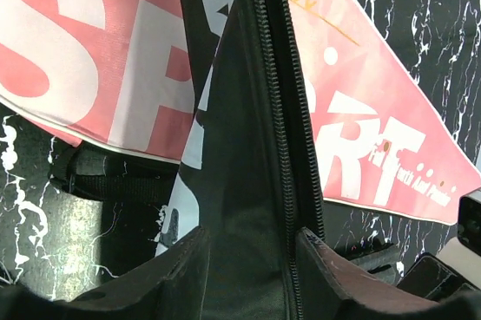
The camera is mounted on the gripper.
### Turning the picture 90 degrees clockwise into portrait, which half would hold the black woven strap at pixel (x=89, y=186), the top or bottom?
top

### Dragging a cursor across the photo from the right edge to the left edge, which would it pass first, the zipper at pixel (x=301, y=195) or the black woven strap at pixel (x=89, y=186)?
the zipper

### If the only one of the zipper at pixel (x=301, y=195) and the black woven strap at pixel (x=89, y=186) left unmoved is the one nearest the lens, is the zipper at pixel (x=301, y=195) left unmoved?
yes

